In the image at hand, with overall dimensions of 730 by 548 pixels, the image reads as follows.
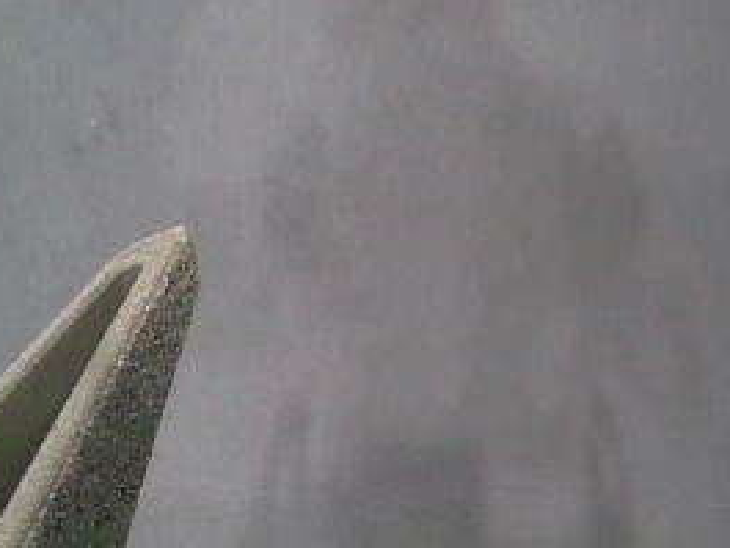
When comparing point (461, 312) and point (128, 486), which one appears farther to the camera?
point (461, 312)

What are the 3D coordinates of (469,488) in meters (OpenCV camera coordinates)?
(0.035, 0.072, 0.295)

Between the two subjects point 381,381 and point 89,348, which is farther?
point 381,381

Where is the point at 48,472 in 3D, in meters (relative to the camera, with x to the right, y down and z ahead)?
(-0.029, 0.018, 0.085)

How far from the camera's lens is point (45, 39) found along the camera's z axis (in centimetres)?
32.5

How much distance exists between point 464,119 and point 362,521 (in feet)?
0.47

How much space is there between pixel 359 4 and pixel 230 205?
0.285 ft

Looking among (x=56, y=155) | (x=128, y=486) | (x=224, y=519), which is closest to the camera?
(x=128, y=486)

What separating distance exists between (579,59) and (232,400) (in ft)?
0.56

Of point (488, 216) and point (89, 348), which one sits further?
point (488, 216)

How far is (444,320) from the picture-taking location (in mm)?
305

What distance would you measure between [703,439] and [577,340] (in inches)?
2.18

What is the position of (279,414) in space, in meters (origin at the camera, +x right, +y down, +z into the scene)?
(-0.027, 0.047, 0.301)

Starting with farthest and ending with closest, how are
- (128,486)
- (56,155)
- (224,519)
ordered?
(56,155) > (224,519) > (128,486)

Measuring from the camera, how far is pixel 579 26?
32.3 cm

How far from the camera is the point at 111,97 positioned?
0.32 meters

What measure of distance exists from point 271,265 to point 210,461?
0.07 meters

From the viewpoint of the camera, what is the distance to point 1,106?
0.32 m

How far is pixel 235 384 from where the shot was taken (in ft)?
0.99

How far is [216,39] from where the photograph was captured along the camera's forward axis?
0.32 m

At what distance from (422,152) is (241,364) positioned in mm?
96

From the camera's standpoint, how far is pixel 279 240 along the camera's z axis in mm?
311

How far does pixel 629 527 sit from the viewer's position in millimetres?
291
